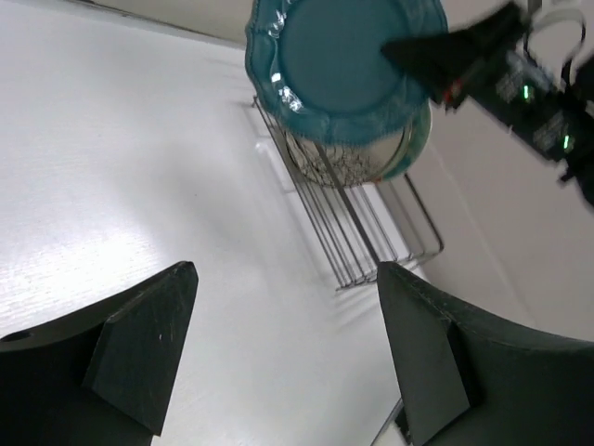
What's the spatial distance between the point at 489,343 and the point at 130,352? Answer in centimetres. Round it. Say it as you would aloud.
Eight centimetres
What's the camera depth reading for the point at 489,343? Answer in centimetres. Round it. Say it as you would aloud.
Six centimetres
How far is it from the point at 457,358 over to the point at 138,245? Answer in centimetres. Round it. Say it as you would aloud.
Thirty-eight centimetres
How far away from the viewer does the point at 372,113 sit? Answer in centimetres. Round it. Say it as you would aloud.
Thirty-nine centimetres
